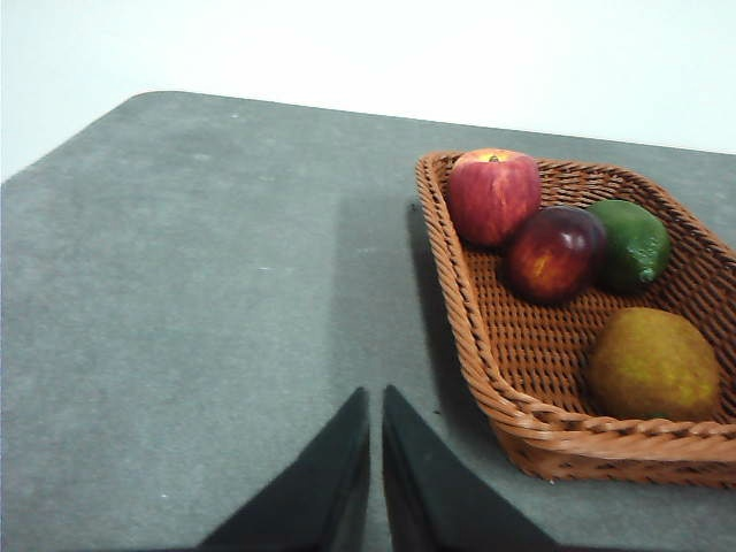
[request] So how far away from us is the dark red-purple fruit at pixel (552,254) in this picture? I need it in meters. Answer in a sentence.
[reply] The camera is separated from the dark red-purple fruit at pixel (552,254) by 0.32 m.
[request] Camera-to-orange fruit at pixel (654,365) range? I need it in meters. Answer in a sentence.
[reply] The camera sees the orange fruit at pixel (654,365) at a depth of 0.24 m.
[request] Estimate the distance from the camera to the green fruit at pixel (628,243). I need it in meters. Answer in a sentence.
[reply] In this image, the depth of the green fruit at pixel (628,243) is roughly 0.34 m.
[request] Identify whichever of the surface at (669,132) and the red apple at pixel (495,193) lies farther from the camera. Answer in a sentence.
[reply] Given the surface at (669,132) and the red apple at pixel (495,193), the farther one from the lens is the surface at (669,132).
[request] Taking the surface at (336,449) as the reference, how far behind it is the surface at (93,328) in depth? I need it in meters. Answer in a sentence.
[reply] Depth-wise, the surface at (93,328) exceeds the surface at (336,449) by 0.20 m.
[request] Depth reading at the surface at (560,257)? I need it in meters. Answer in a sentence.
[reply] The surface at (560,257) lies at roughly 0.32 m from the camera.
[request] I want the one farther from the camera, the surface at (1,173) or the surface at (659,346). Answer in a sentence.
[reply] Depth comparison of the surface at (1,173) and the surface at (659,346): the farther is the surface at (1,173).
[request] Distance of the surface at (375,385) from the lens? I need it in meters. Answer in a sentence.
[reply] Relative to the camera, the surface at (375,385) sits at a depth of 0.28 m.
